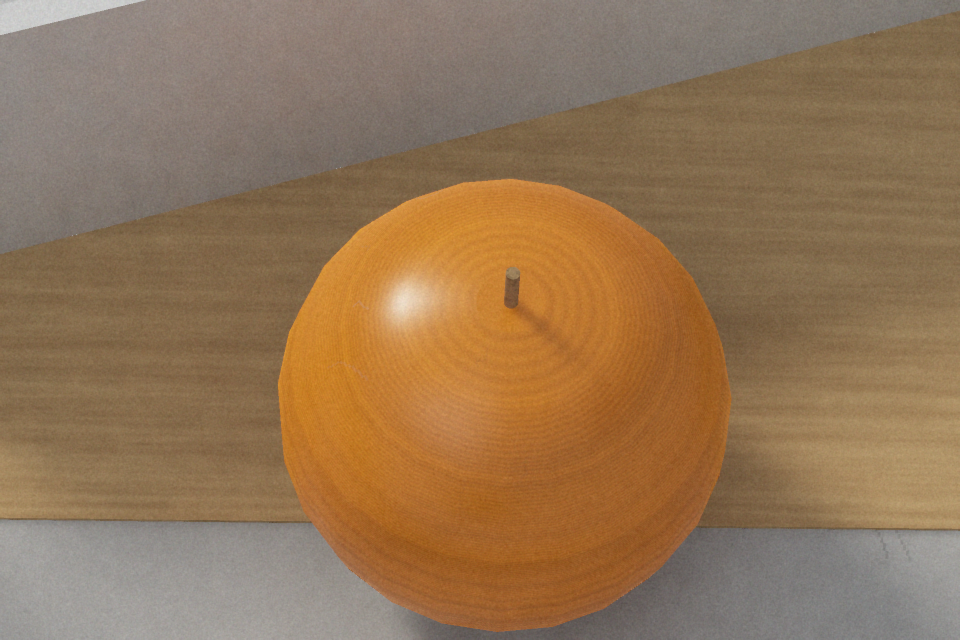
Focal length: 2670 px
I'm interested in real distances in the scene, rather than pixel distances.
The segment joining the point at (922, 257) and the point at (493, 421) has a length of six inches.
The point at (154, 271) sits twenty-two inches from the camera.
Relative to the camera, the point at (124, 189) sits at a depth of twenty-two inches.
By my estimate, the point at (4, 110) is twenty inches from the camera.
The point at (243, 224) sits twenty-two inches from the camera.
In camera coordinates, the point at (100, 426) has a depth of twenty-one inches.
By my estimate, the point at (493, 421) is eighteen inches from the camera.
